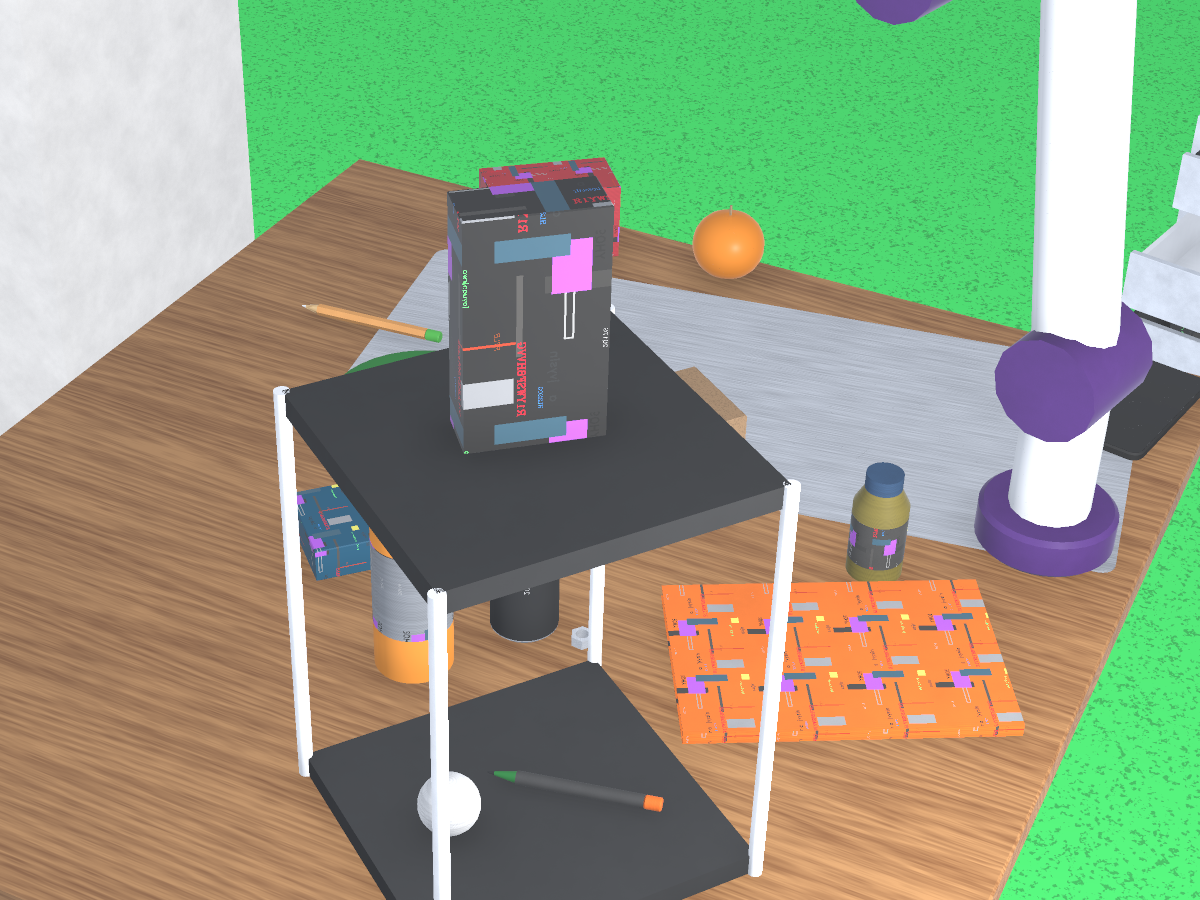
Length of the straight line joining the pencil near (376, 322) and point (491, 773)?
Answer:
Roughly 0.63 metres.
the depth at the box near (529, 312)?
Answer:
It's about 1.24 metres away.
Distance between the book near (839, 662) and the ball near (459, 800) please
Answer:
It's about 0.34 metres.
Along the viewing direction, how far away is the ball near (459, 800)?
Answer:
Somewhere near 1.43 metres.
Estimate the distance from the camera to the pencil near (376, 322).
Answer:
Depth: 2.00 metres.
Estimate depth: the book near (839, 662).
Answer:
1.62 metres or so.
From where this photo was taken, how far away is point (331, 519)?
Answer:
1.72 metres or so.
